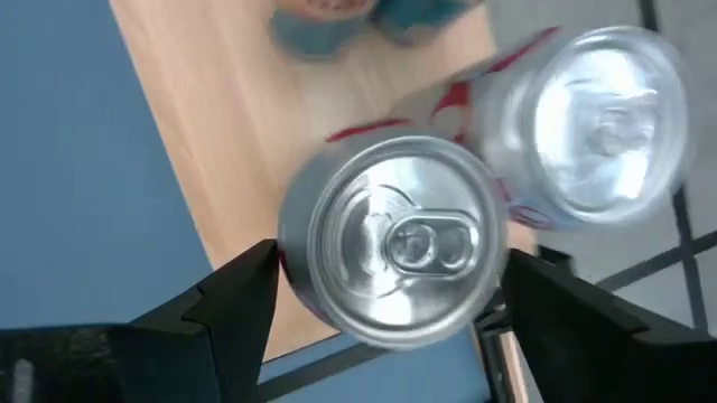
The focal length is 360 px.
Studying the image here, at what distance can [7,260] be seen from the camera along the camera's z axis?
0.29m

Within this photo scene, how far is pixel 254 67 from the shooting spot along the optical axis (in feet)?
0.61

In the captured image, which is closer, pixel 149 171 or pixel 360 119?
pixel 360 119

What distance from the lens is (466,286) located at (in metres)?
0.09

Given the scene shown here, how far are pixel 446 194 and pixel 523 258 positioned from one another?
2.9 centimetres

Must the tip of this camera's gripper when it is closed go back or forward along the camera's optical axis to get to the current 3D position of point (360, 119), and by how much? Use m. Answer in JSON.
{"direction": "forward", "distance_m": 0.087}

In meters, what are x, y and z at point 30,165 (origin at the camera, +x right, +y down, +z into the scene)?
(-0.266, -0.030, 0.288)

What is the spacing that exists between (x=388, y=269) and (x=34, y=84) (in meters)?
0.35

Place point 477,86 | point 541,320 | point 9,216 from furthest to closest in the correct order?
point 9,216 > point 477,86 > point 541,320

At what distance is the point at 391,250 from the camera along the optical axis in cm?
8.7

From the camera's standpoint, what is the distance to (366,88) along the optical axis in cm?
19.6

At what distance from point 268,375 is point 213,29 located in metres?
0.29

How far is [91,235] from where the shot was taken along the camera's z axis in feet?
0.98

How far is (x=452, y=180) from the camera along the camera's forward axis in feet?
0.29

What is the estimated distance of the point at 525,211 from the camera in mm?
104

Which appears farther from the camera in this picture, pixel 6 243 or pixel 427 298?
pixel 6 243

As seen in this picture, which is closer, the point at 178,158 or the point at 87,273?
the point at 178,158

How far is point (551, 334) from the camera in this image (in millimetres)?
82

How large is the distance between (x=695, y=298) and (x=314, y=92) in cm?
182.2

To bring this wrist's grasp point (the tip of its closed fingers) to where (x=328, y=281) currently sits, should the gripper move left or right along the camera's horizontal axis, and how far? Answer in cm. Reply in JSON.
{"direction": "left", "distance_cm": 1.8}

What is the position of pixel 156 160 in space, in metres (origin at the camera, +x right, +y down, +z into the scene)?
(-0.175, -0.036, 0.307)

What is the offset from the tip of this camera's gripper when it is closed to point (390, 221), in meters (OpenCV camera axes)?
(-0.004, -0.014, -0.022)

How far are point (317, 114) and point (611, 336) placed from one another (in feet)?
0.53

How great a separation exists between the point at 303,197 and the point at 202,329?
0.04m

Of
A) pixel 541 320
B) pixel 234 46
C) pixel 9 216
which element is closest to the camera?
pixel 541 320

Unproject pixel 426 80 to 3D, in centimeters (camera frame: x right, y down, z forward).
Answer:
(3.6, -6.8, 20.2)

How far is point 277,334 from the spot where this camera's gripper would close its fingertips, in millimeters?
111
